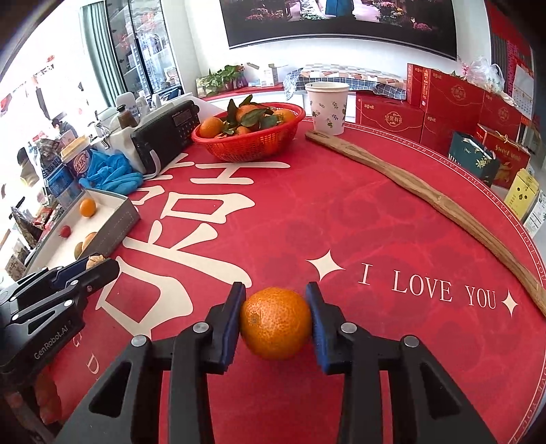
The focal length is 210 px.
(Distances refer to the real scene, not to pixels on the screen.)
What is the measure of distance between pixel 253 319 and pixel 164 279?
0.390 ft

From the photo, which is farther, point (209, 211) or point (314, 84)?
point (314, 84)

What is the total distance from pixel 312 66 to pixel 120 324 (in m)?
1.758

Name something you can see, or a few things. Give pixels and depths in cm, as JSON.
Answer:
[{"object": "orange mandarin", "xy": [275, 323], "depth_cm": 8.5}]

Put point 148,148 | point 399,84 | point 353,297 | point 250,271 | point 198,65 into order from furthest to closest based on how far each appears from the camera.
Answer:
1. point 198,65
2. point 399,84
3. point 148,148
4. point 250,271
5. point 353,297

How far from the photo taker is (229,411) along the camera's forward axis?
0.093 metres

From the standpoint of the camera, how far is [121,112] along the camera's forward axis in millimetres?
237

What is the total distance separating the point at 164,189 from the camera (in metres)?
0.273

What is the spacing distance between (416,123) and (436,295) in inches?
50.33

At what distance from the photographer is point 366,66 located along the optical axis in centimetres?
115.1

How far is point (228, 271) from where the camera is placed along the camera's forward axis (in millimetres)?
165

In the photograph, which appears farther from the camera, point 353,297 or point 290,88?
point 290,88

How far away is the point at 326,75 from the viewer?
3.535 feet

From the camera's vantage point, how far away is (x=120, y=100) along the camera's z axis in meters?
0.237

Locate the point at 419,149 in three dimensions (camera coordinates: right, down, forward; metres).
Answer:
(0.235, -0.137, 0.264)

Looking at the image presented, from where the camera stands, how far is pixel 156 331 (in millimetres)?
134

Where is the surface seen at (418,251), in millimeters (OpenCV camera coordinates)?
(122, 15, 149)
